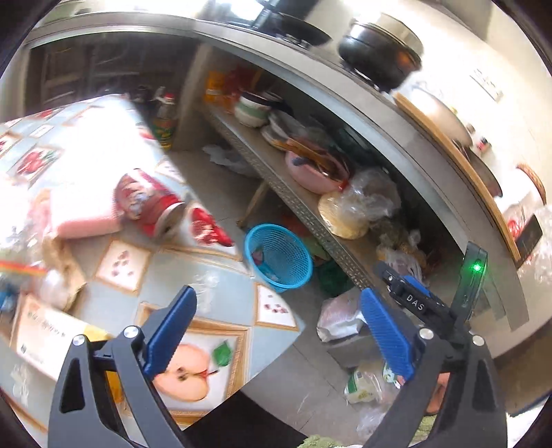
Query: Depth check: is pixel (104,239) in front of pixel (434,198) from the camera's point of view?
A) No B) Yes
Result: B)
Query: Could you check which is nearer to the camera, pixel (260,331) or pixel (448,313)?
A) pixel (260,331) B) pixel (448,313)
Result: B)
Query: Figure out whether pixel (306,189) or pixel (167,121) is nearer the camera.
A) pixel (167,121) B) pixel (306,189)
Result: B)
Query: Between pixel (434,198) and pixel (305,189), what's the distance?
A) 69cm B) 106cm C) 45cm D) 163cm
Result: C)
